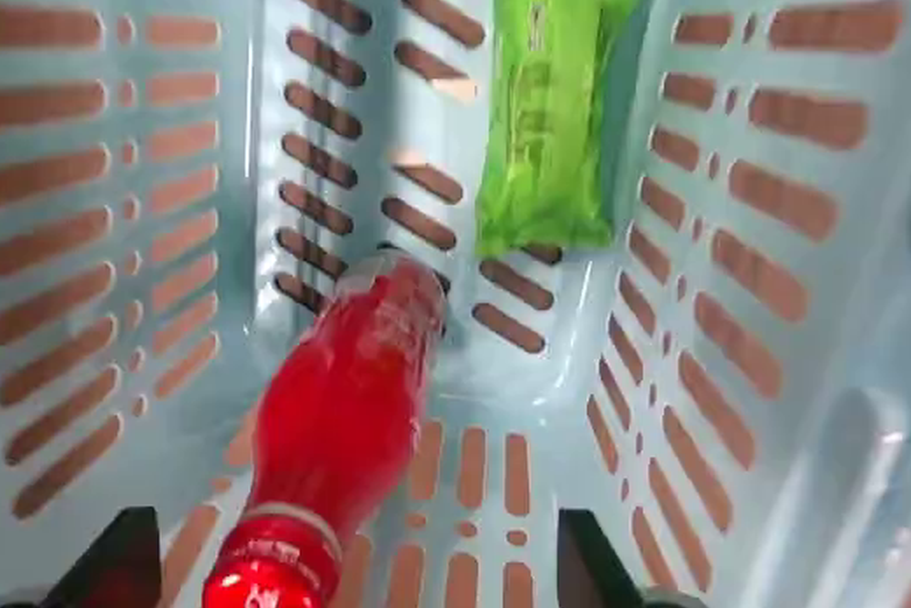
Q: From the wrist camera, does the green snack show up left or right of the gripper?
[A] left
[B] right
A: [B]
Q: From fingertips to the basket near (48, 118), what's the distance?
[A] 13.4 cm
[B] 19.0 cm
A: [A]
Q: how far ahead along the gripper direction is the green snack
[A] 21.4 cm
[B] 10.1 cm
A: [B]
Q: From the fingertips, how far forward (along the gripper axis) is the red cola bottle?
[A] 4.3 cm
[B] 0.9 cm
[C] 9.3 cm
[D] 2.0 cm
A: [D]
